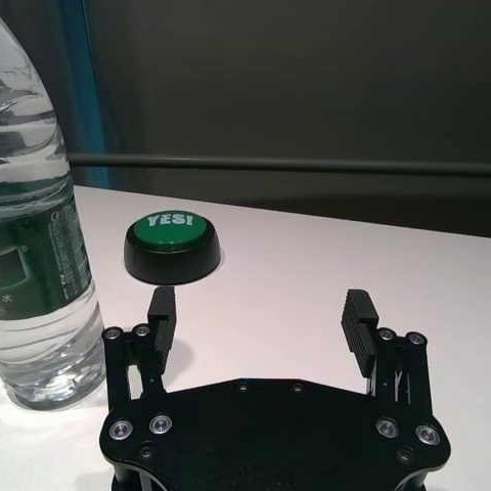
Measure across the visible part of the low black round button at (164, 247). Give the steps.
Physical size ≈ 8.1 cm
Edge pixels: (125, 247), (219, 247)
Size in pixels = 219 − 125 = 94 px
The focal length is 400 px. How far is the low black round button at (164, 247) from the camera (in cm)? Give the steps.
Depth = focal length × physical size / size in pixels = 400 × 8.1 / 94 = 34.5 cm
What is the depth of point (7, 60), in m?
0.16
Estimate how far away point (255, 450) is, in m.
0.10
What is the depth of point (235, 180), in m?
1.00
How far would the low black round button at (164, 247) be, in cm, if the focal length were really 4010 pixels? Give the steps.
Depth = focal length × physical size / size in pixels = 4010 × 8.1 / 94 = 345.5 cm
